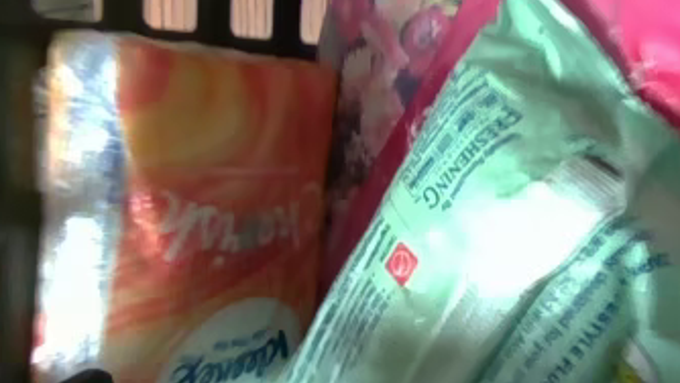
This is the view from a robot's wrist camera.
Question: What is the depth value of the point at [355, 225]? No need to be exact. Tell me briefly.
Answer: Roughly 152 mm from the viewpoint.

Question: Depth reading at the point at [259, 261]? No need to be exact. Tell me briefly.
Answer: About 143 mm from the camera.

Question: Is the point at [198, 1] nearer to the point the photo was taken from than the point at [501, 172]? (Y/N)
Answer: N

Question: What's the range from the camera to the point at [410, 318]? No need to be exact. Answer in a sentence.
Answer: That's 106 mm.

